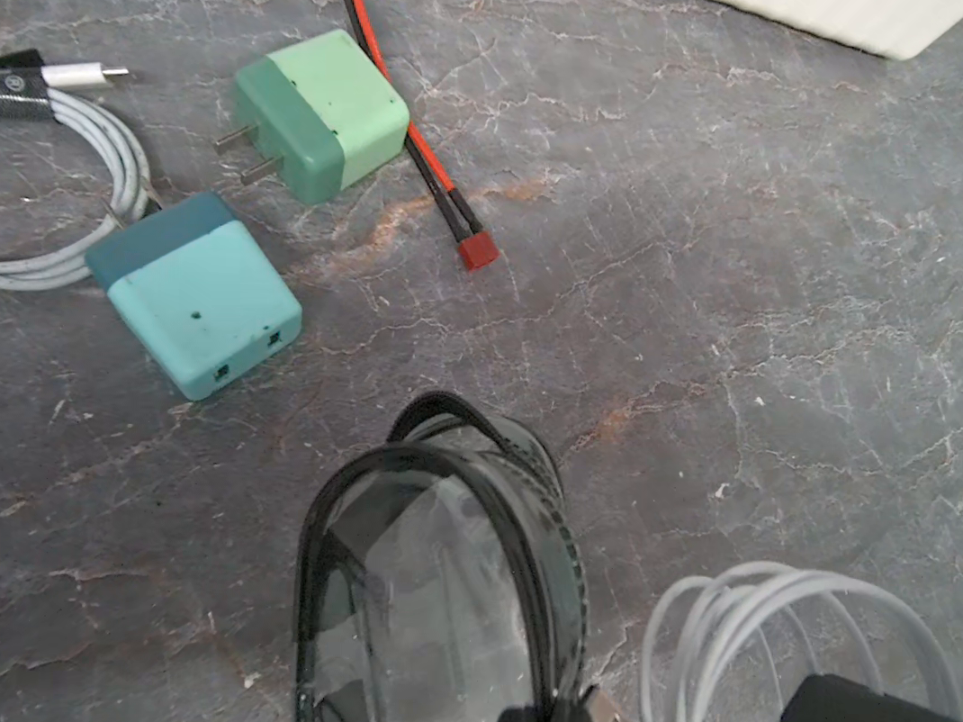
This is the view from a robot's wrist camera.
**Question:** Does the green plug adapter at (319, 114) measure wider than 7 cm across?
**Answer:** no

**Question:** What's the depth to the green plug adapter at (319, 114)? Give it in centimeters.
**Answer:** 20.3 cm

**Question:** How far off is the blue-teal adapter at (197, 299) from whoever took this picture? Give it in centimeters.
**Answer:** 17.4 cm

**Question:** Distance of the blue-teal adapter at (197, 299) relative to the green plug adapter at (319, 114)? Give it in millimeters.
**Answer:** 73 mm

